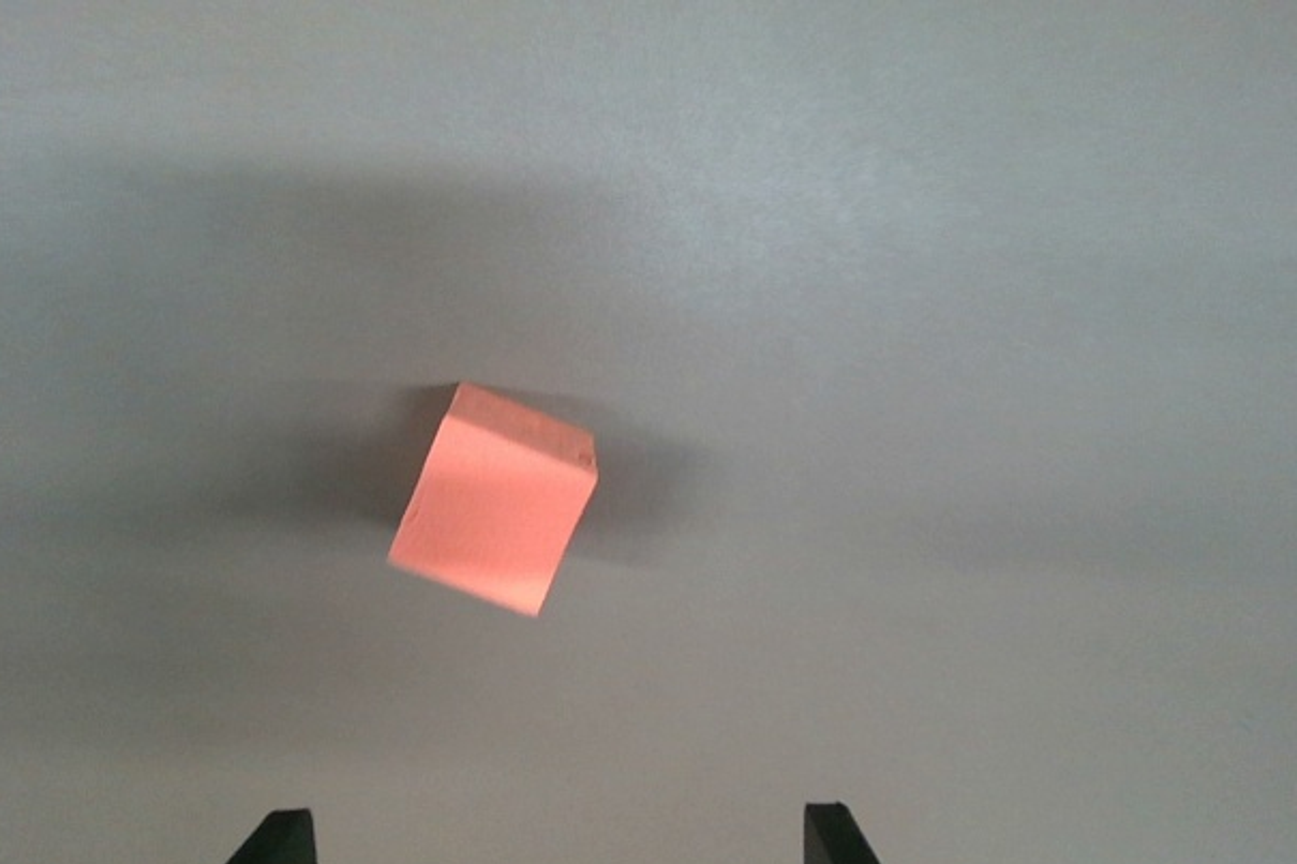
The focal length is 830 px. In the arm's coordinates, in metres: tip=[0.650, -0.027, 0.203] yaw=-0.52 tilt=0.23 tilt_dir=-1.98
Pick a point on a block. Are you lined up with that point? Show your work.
Block: at (496, 500)
Going straight down, the gripper lands at: (571, 538)
Gap right in the image ≈ -0.027 m
Gap up in the image ≈ 0.015 m
Image right, in the arm's axes = (cos(yaw), sin(yaw)) = (cos(-0.52), sin(-0.52)) = (0.868, -0.497)
Image up, in the arm's axes = (-sin(yaw), cos(yaw)) = (0.497, 0.868)
Move = gap right × image right + gap up × image up = -0.027 × (0.868, -0.497) + 0.015 × (0.497, 0.868) = (-0.016, 0.026) m
New position = tip + move = (0.650, -0.027) + (-0.016, 0.026) = (0.634, -0.001) m
Length of the move = √((-0.016)² + 0.026²) = 0.031 m
Lined up (within 0.02 m)? 0.031 ≥ 0.02, so no
